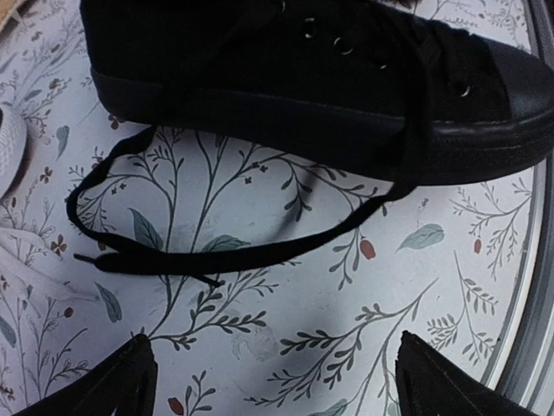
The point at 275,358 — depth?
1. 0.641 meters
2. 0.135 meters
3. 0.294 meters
2
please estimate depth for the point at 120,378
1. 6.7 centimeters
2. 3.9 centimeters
1
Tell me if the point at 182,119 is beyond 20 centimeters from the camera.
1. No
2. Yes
1
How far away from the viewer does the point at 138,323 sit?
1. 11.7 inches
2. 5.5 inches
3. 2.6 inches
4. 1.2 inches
2
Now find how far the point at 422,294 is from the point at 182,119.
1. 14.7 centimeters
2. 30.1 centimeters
1
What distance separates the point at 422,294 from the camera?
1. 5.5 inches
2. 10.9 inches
1
